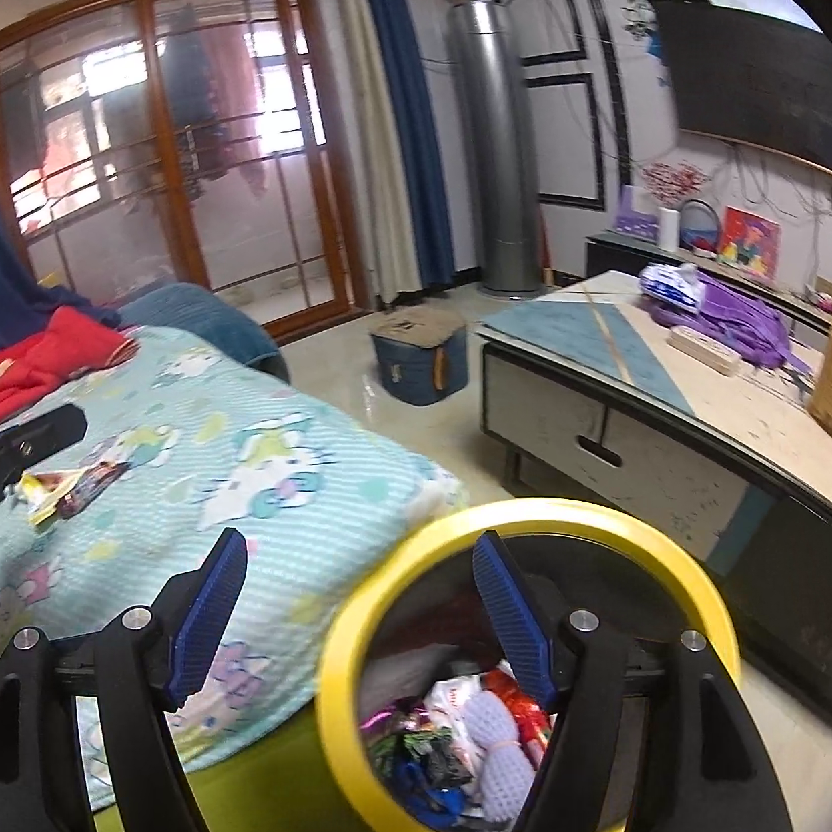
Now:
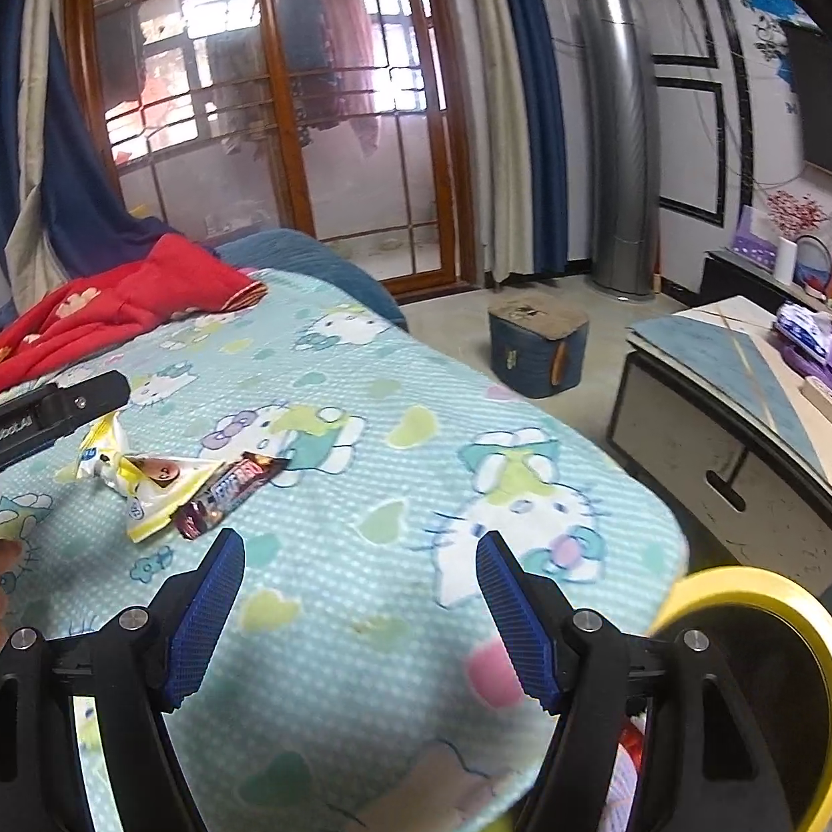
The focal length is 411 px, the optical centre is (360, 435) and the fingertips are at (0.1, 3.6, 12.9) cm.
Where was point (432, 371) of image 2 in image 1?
[237, 387]
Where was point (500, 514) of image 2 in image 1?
[249, 472]
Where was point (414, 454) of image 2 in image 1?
[208, 445]
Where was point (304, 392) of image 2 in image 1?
[149, 418]
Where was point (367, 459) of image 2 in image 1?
[179, 454]
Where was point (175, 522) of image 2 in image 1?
[58, 510]
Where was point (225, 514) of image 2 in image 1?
[89, 502]
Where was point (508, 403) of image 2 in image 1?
[285, 399]
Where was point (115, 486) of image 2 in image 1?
[23, 497]
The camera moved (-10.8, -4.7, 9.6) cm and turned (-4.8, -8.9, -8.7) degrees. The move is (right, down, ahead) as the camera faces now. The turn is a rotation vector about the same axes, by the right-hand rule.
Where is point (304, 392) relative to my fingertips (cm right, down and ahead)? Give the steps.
In image 1: (149, 418)
Lens distortion: too large to triangulate
Depth by eye ≈ 32.8 cm
Right of the camera = (x - centre x) * depth / focal length = (304 - 360) * 32.8 / 411 = -4.5 cm
Down from the camera = (y - centre y) * depth / focal length = (392 - 435) * 32.8 / 411 = -3.4 cm
Offset = (right, down, depth) - fingertips = (-4.5, -3.4, 32.8) - (0.1, 3.6, 12.9) = (-4.6, -7.0, 19.9) cm
Is that point where the fingertips would close? no
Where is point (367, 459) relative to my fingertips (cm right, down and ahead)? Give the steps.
In image 1: (179, 454)
Lens distortion: too large to triangulate
Depth by eye ≈ 25.8 cm
Right of the camera = (x - centre x) * depth / focal length = (367 - 360) * 25.8 / 411 = 0.4 cm
Down from the camera = (y - centre y) * depth / focal length = (459 - 435) * 25.8 / 411 = 1.5 cm
Offset = (right, down, depth) - fingertips = (0.4, 1.5, 25.8) - (0.1, 3.6, 12.9) = (0.3, -2.1, 12.9) cm
Is that point where the fingertips would close? no
